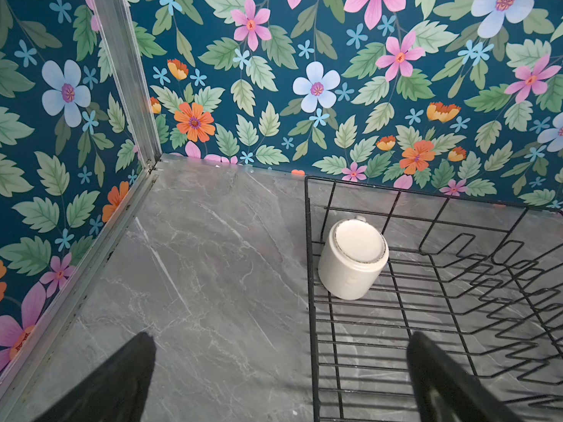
Q1. fingertips to the white mug at x=354, y=259 under 7.8 inches?
a) Yes b) No
A1. b

